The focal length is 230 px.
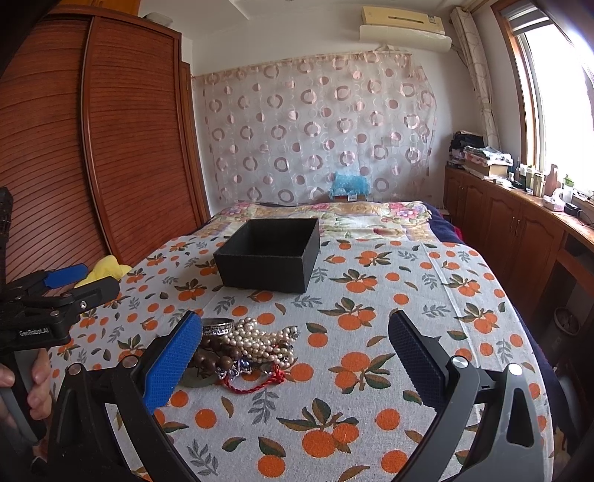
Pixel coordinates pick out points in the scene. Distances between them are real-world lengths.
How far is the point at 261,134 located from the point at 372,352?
7.264 ft

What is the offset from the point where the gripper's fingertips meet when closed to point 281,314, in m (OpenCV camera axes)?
(-0.018, 0.042, 0.141)

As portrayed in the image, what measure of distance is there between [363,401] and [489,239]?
1656 mm

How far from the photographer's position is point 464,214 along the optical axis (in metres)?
1.520

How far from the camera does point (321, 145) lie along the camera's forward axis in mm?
1978

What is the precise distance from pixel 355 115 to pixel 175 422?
2243 millimetres

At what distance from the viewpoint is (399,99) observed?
1.591 metres

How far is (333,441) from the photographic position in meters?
0.131

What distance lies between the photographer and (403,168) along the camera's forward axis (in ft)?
6.173

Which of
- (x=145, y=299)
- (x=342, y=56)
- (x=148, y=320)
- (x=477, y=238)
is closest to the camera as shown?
(x=148, y=320)

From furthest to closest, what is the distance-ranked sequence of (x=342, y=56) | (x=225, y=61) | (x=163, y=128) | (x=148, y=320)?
(x=225, y=61), (x=342, y=56), (x=163, y=128), (x=148, y=320)

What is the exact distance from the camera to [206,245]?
1.539 ft

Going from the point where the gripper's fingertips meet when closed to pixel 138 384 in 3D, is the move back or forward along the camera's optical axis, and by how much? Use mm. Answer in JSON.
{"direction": "back", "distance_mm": 75}

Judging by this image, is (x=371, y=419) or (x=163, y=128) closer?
(x=371, y=419)

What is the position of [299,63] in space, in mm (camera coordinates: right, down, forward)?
(37, -1747, 1608)

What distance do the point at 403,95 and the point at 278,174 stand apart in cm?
146.0

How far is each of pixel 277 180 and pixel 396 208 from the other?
1254 millimetres

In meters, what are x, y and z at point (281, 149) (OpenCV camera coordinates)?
(-0.140, -0.967, 2.043)

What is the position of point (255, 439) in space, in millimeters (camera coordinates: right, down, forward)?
(-33, 155, 137)

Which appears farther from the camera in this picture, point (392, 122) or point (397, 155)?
point (397, 155)

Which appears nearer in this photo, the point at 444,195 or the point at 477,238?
the point at 477,238

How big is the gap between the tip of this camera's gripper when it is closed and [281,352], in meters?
0.102

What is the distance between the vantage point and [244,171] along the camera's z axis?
220.7 centimetres

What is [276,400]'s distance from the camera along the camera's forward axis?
0.171 m

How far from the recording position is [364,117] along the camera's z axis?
5.802 ft

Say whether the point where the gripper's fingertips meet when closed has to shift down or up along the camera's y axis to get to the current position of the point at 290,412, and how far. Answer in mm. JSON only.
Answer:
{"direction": "down", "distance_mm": 102}

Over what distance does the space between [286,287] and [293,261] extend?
0.148ft
